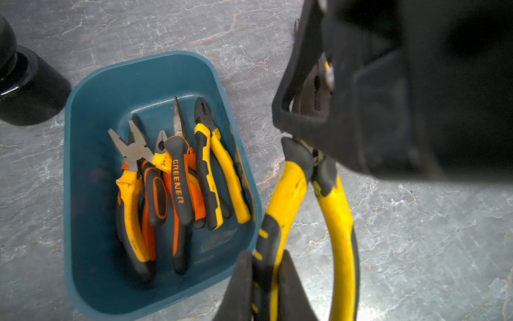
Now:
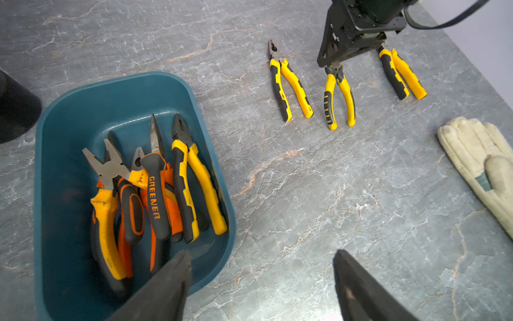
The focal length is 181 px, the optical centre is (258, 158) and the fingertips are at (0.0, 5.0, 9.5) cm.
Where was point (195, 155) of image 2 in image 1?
[218, 140]
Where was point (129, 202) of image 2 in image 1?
[153, 185]
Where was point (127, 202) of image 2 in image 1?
[151, 185]
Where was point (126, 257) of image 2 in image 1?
[150, 240]
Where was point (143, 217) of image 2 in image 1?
[166, 201]
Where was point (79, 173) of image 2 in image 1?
[105, 154]
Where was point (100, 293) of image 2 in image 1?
[125, 274]
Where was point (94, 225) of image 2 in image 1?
[119, 206]
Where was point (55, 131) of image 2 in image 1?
[82, 111]
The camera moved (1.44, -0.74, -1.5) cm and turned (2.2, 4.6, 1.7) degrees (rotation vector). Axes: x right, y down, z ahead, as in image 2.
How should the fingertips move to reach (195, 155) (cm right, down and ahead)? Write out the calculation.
Same point in image 1: (218, 140)
Lens distortion: small
Corrected for the turn = (218, 140) rotated by (-2.2, -4.6, -1.7) degrees = (202, 148)
Disparity in x = 202 - 195 = 7 px, too small to triangulate
Depth by eye ~ 24.8 cm
Right of the camera = (x - centre x) * depth / focal length = (195 - 258) * 24.8 / 181 = -8.6 cm
Down from the camera = (y - centre y) * depth / focal length = (155 - 158) * 24.8 / 181 = -0.4 cm
Offset = (right, down, depth) - fingertips = (-8.6, -0.4, 24.8) - (0.0, 5.0, 9.5) = (-8.6, -5.4, 15.3) cm
Between the fingers? no
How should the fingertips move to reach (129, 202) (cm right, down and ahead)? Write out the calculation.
Same point in image 1: (153, 185)
Lens distortion: small
Corrected for the turn = (153, 185) rotated by (-2.2, -4.6, -1.7) degrees = (133, 197)
Disparity in y = 197 - 202 = -5 px, too small to triangulate
Depth by eye ~ 19.7 cm
Right of the camera ~ -14.1 cm
Down from the camera ~ 4.6 cm
Offset = (right, down, depth) - fingertips = (-14.1, 4.6, 19.7) - (0.0, 5.0, 9.5) = (-14.1, -0.4, 10.2) cm
Between the fingers? no
